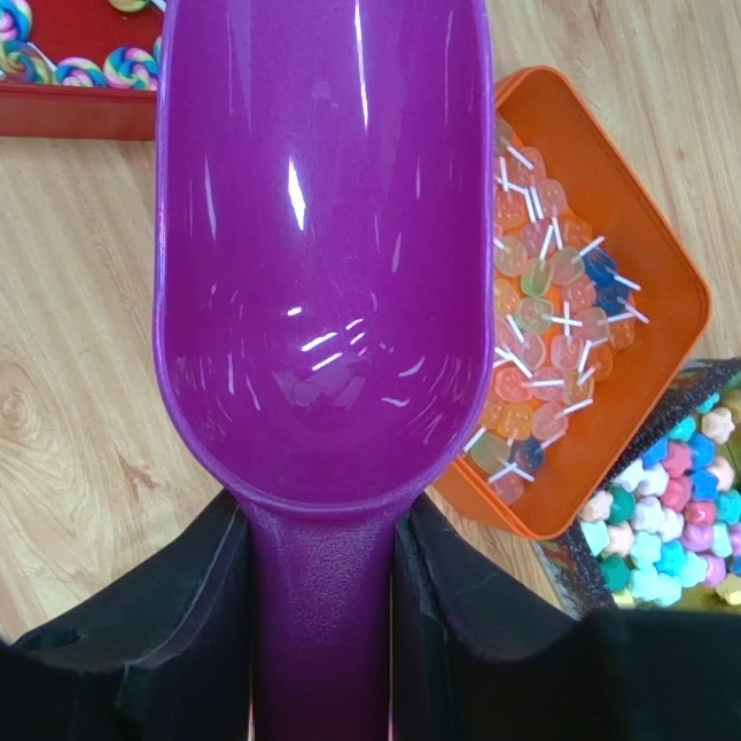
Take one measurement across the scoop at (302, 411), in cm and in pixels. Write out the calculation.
Actual size ≈ 4.9 cm
Edges: (169, 411), (477, 413)
Apparent size = sqrt((477 - 169)^2 + (413 - 411)^2) = 308 px
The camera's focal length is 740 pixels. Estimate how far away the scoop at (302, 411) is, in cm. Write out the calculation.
Depth = focal length * actual size / apparent size = 740 * 4.9 / 308 = 11.8 cm
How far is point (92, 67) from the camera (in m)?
0.330
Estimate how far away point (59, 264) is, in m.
0.336
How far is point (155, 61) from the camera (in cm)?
34.0
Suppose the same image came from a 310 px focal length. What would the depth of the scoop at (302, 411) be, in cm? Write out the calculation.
Depth = focal length * actual size / apparent size = 310 * 4.9 / 308 = 4.9 cm
